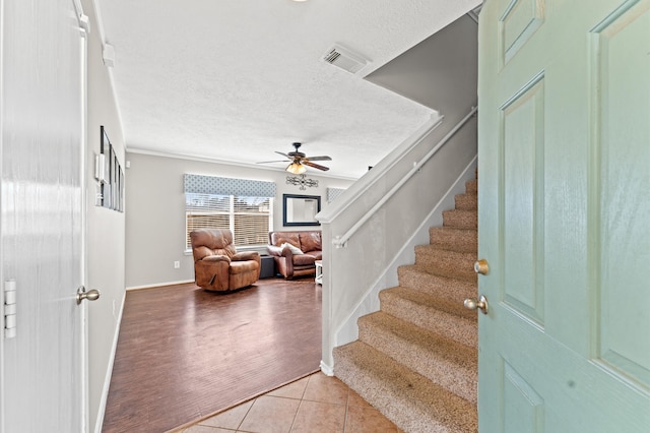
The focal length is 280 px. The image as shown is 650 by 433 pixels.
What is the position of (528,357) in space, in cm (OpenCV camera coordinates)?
(50, 35, 69)

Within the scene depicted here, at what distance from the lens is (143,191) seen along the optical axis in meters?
4.77

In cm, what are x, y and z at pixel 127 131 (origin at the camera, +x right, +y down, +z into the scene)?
(-266, -114, 375)

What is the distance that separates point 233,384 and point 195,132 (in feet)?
10.6

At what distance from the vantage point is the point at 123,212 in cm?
368

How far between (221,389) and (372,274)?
1.32m

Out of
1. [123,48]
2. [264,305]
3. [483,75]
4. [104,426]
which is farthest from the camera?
[264,305]

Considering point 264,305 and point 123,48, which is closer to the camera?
point 123,48

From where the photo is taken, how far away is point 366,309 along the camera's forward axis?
2.15m

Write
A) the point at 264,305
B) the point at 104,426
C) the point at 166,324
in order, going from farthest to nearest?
the point at 264,305, the point at 166,324, the point at 104,426

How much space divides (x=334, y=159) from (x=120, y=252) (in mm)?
3972

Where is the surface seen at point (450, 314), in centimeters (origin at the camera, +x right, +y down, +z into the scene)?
(77, 60, 171)

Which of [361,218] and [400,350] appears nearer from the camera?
[400,350]

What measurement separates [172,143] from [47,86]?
4.15 metres

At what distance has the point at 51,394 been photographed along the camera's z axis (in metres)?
0.67

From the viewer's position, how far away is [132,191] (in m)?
4.67

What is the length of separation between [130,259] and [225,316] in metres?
2.41

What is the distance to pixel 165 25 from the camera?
1.72 meters

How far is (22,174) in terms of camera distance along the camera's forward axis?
543 mm

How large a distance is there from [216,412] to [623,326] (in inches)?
74.3

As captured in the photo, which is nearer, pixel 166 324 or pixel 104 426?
pixel 104 426

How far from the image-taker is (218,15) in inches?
64.6

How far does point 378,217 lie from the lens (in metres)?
2.21
